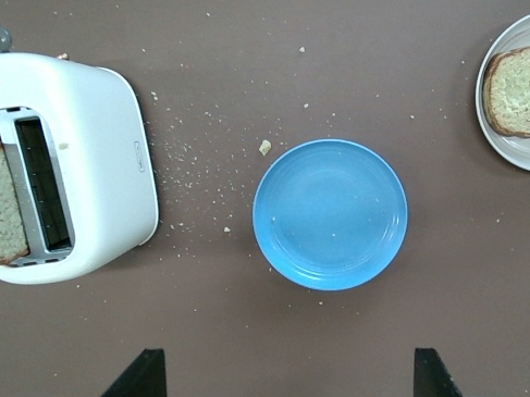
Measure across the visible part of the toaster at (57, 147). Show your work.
Real span ≈ 21.1 cm
Edges: (39, 55), (82, 275)
Span in the image = sqrt((82 - 39)^2 + (275 - 55)^2) = 224 px
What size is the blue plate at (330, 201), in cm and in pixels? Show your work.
Real span ≈ 19.7 cm
Edges: (253, 214), (406, 214)
Span in the image = 406 - 253 = 153 px
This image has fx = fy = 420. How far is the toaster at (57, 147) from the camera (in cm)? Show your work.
Depth = focal length * real span / span in the image = 420 * 21.1 / 224 = 39.6 cm
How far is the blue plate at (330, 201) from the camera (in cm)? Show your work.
Depth = focal length * real span / span in the image = 420 * 19.7 / 153 = 54.1 cm
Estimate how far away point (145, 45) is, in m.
0.528
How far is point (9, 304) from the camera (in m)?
0.586
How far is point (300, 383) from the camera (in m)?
0.604
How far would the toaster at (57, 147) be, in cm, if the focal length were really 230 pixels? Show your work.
Depth = focal length * real span / span in the image = 230 * 21.1 / 224 = 21.7 cm
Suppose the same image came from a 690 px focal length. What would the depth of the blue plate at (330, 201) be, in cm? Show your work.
Depth = focal length * real span / span in the image = 690 * 19.7 / 153 = 88.8 cm
